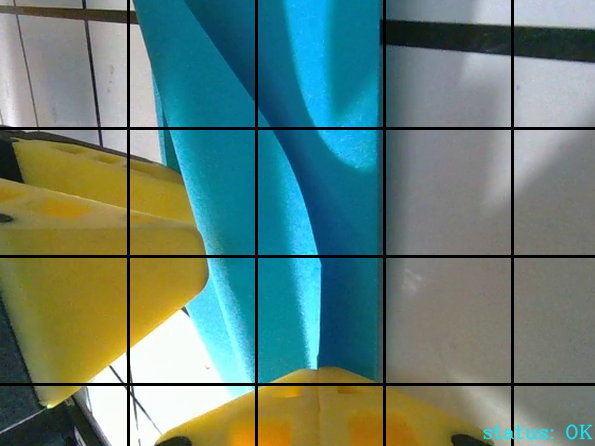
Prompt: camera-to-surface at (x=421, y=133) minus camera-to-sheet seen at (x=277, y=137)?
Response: About -2.1 cm

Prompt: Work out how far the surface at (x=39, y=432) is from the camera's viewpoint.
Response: About 36.6 cm

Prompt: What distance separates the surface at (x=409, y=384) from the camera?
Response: About 8.7 cm

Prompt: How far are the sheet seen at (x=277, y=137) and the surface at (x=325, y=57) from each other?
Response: About 2.1 cm

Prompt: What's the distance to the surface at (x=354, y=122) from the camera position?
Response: About 7.9 cm

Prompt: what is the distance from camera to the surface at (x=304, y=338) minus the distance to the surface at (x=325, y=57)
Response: About 2.4 cm

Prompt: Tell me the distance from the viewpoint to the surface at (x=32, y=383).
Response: About 7.5 cm

